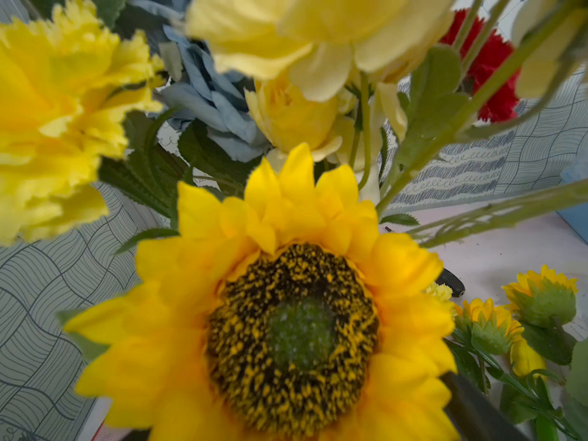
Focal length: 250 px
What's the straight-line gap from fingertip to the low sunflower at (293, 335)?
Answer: Approximately 3.2 centimeters
